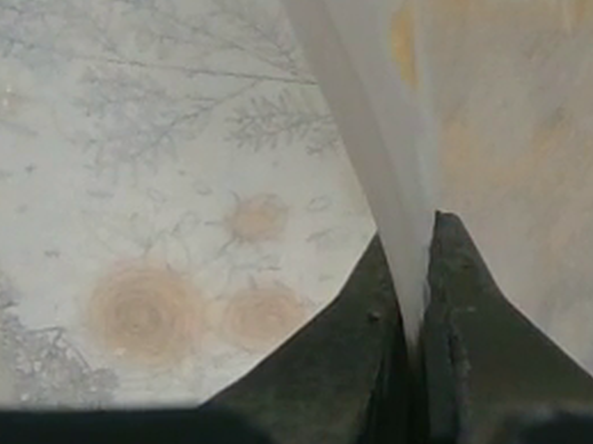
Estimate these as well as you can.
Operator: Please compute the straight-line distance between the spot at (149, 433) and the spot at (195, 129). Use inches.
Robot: 11.9
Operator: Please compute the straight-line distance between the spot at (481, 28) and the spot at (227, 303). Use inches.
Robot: 5.2
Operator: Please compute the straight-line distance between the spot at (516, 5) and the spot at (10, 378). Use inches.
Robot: 8.7
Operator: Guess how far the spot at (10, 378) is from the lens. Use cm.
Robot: 37.7
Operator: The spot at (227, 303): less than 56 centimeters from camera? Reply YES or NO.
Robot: YES
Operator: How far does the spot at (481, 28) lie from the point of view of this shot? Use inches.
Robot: 12.3
